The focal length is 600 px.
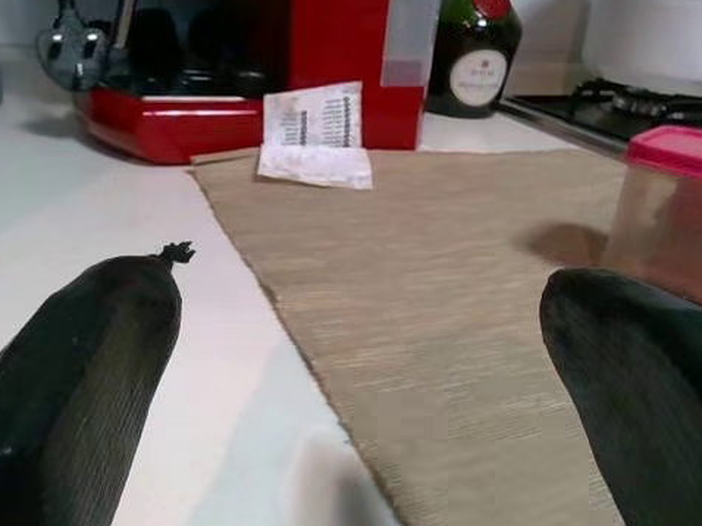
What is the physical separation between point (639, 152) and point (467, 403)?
0.436 ft

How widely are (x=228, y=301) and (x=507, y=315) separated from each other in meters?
0.112

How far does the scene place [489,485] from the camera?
166 mm

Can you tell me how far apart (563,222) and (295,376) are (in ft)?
0.695

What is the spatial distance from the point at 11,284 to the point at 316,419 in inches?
5.61

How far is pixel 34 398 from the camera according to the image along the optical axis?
0.193 ft

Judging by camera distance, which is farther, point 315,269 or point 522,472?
point 315,269

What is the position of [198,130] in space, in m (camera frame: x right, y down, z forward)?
(-0.097, -0.085, 0.371)

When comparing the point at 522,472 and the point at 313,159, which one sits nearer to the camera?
the point at 522,472

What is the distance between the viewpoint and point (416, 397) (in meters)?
0.195

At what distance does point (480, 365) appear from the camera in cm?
21.5

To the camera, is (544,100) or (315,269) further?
(544,100)

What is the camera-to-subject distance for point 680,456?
2.79 inches

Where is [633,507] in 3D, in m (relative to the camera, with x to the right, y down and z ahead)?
(0.037, 0.032, 0.082)

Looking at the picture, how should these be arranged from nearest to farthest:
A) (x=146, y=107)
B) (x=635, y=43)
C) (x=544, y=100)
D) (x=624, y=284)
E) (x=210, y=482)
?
(x=624, y=284) < (x=210, y=482) < (x=146, y=107) < (x=635, y=43) < (x=544, y=100)

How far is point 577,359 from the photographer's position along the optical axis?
0.095 meters

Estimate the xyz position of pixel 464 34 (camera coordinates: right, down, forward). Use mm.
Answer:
(105, -212, 549)

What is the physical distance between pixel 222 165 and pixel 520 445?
0.255 m

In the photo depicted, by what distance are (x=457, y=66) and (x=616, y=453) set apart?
0.522m

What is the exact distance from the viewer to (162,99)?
373 millimetres

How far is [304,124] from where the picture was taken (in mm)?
396

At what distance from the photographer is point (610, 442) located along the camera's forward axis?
87 millimetres

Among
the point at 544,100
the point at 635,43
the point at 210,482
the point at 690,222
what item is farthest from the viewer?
the point at 544,100
